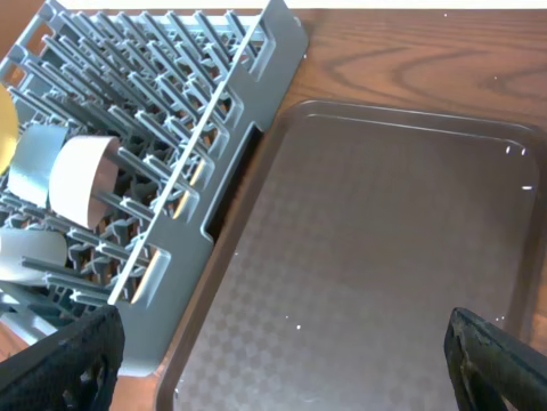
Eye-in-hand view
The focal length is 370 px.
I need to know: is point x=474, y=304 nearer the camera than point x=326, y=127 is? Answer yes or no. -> Yes.
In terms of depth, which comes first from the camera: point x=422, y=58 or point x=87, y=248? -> Point x=422, y=58.
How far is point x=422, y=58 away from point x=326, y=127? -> 139 mm.
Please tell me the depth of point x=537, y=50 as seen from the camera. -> 382 mm.
